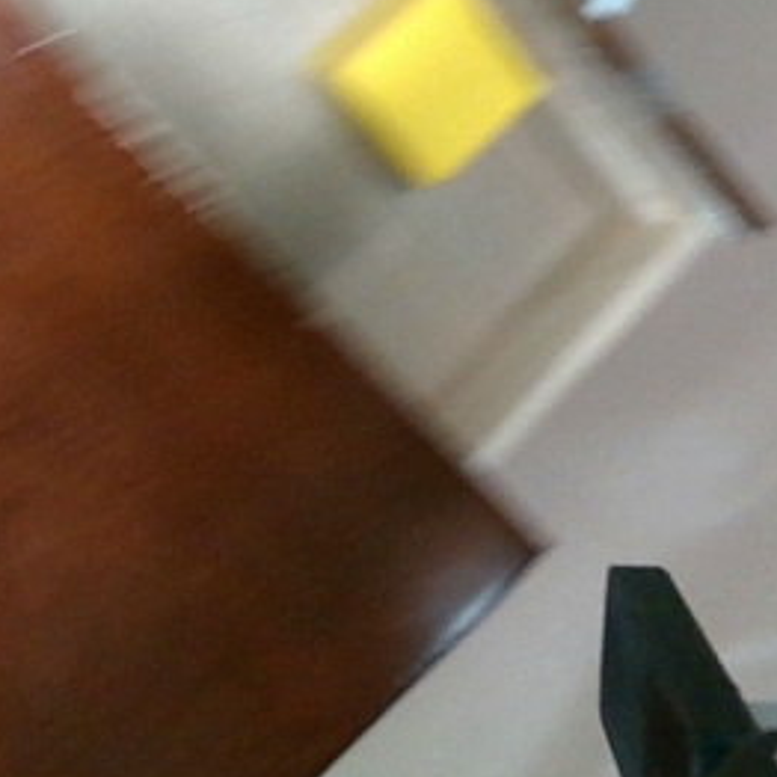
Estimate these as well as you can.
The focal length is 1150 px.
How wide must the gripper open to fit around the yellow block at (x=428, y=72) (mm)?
around 64 millimeters
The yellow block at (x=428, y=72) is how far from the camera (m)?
around 0.405 meters
